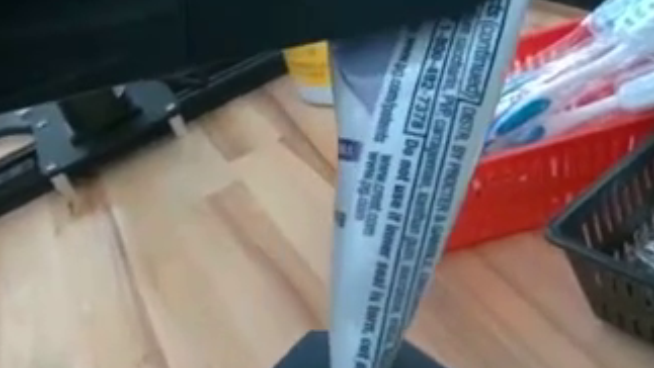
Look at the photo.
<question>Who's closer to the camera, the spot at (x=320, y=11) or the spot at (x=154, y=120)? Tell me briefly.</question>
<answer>The spot at (x=320, y=11), by the look of it.</answer>
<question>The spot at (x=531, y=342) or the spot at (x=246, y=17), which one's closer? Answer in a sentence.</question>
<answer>That's the spot at (x=246, y=17).</answer>
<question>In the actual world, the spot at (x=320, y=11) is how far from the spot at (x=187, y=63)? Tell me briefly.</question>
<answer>About 1.9 centimetres, straight-line.</answer>
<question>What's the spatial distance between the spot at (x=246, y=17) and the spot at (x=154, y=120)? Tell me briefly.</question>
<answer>Somewhere around 48.5 centimetres.</answer>
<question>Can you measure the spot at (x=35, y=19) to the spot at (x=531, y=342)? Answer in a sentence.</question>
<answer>They're about 24.8 centimetres apart.</answer>
